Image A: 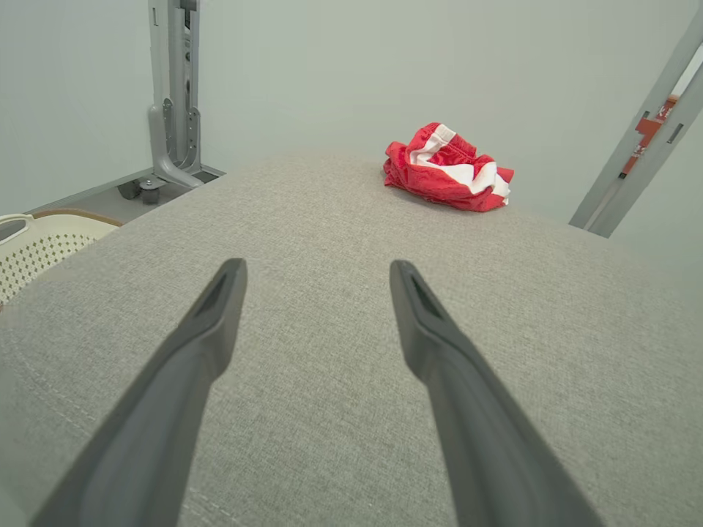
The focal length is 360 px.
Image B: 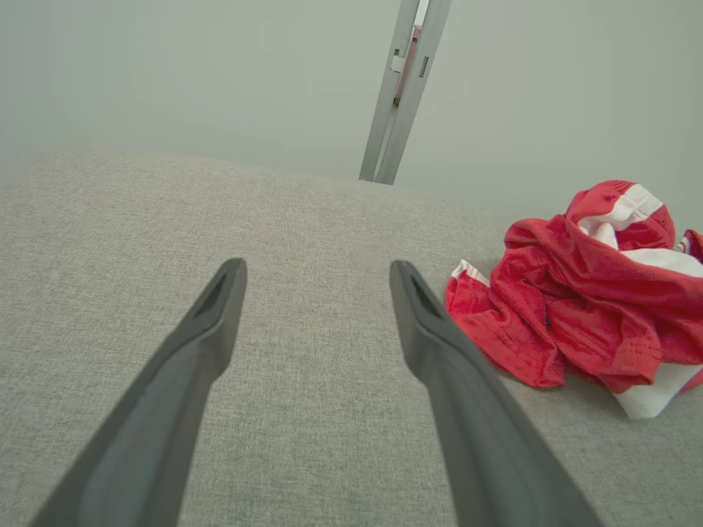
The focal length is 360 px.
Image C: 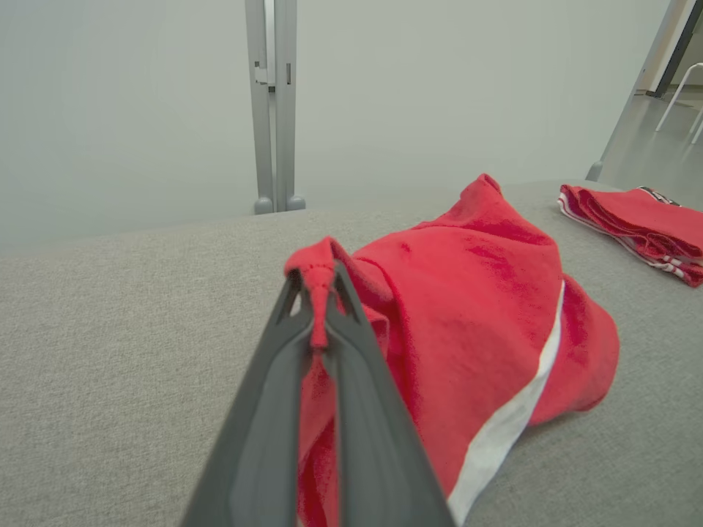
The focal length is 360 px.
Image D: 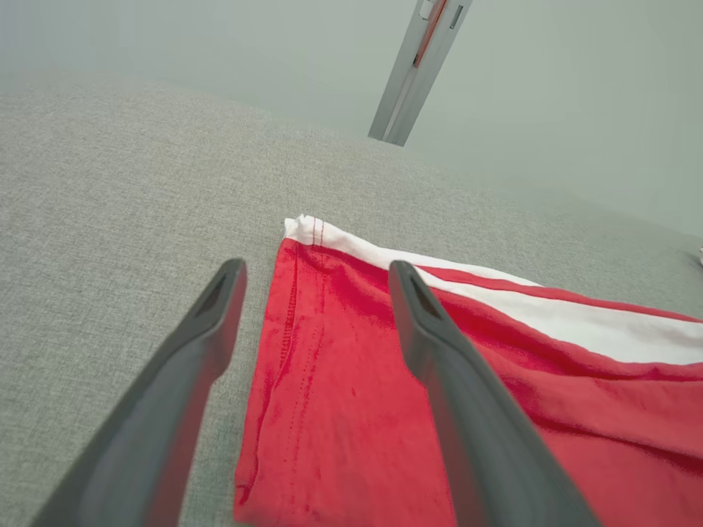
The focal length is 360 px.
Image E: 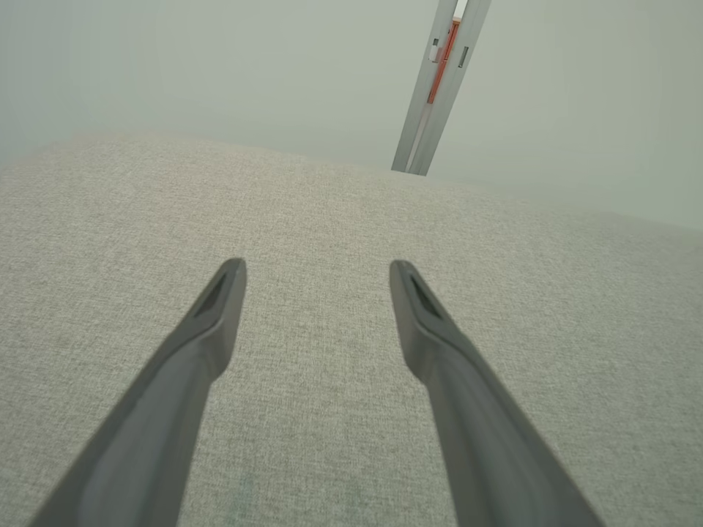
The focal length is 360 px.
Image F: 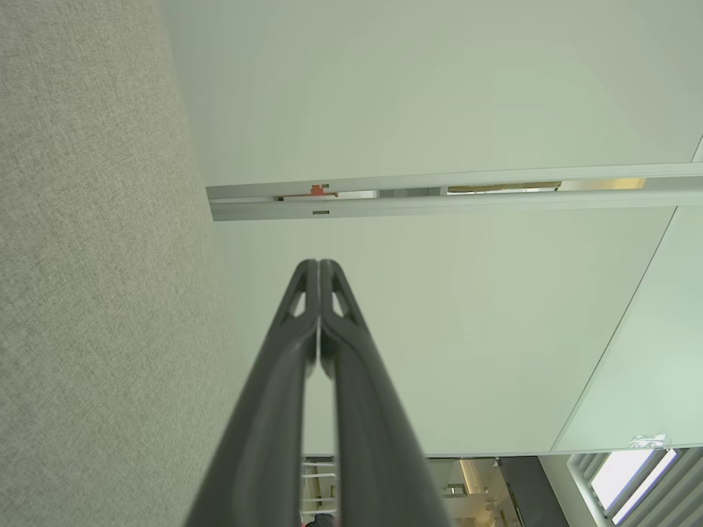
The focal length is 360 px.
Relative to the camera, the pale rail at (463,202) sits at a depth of 746 millimeters.
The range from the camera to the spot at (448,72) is 632 millimeters.
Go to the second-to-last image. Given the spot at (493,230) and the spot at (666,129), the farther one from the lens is the spot at (666,129).
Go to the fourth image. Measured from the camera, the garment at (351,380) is 173 millimeters away.
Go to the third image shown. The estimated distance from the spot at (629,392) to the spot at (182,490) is 307 millimeters.
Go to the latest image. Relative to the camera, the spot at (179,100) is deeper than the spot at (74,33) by 156 millimeters.
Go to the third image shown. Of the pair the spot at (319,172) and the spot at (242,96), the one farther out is the spot at (319,172).
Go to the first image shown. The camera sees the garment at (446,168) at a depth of 408 millimeters.
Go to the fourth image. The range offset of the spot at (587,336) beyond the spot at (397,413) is 71 millimeters.
